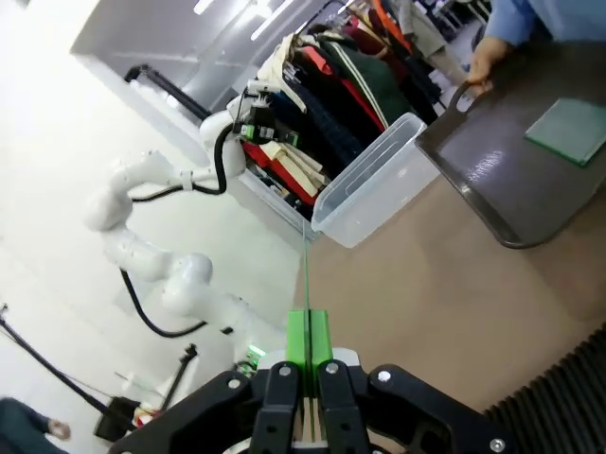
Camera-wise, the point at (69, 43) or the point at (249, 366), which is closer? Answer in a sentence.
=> The point at (249, 366) is nearer the lens.
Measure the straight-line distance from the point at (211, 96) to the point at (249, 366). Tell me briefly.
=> Looks like 18.5 feet.
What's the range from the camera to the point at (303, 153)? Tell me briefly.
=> Roughly 6.4 feet.
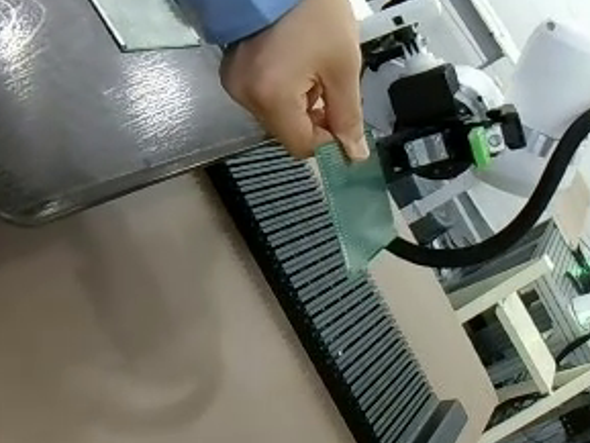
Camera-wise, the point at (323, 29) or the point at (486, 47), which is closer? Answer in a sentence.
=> The point at (323, 29) is nearer the lens.
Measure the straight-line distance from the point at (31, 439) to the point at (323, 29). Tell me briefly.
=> Looks like 1.0 feet.
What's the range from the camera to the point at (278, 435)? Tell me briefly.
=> Roughly 2.1 feet.
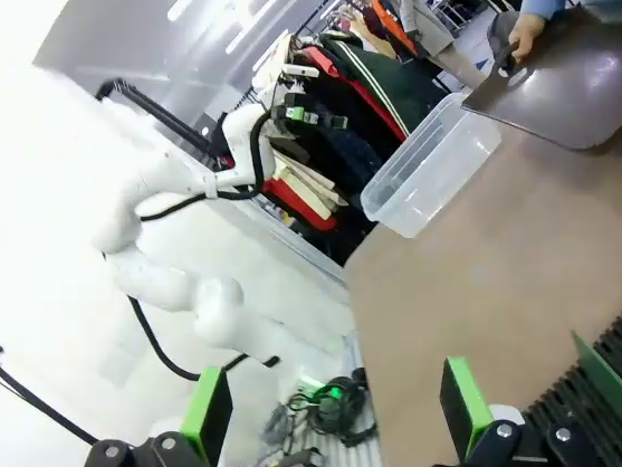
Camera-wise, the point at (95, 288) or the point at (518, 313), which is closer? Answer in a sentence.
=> The point at (518, 313) is nearer the lens.
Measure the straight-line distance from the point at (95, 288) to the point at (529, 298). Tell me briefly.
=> Looks like 7.1 feet.
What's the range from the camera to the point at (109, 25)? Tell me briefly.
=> Roughly 7.1 feet.
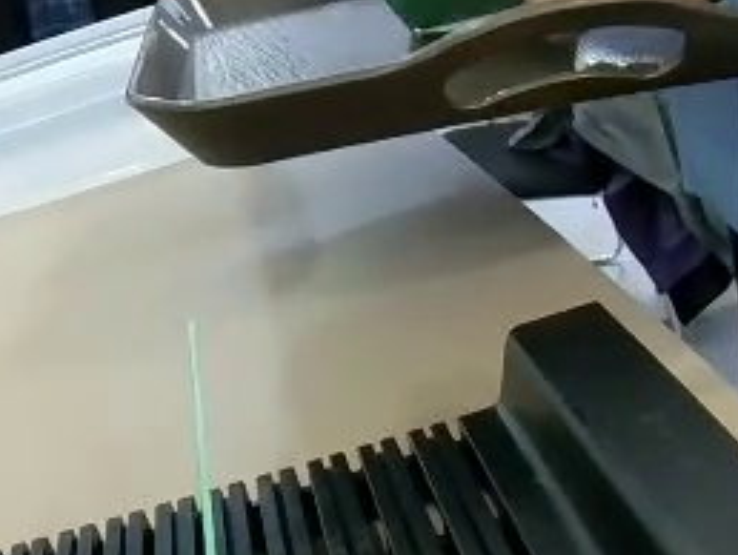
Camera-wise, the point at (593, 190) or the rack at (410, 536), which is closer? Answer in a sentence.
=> The rack at (410, 536) is nearer the lens.
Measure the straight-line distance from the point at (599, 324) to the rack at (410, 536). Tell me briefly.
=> Looks like 0.3 feet.
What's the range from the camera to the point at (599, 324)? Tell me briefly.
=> Roughly 0.9 feet.
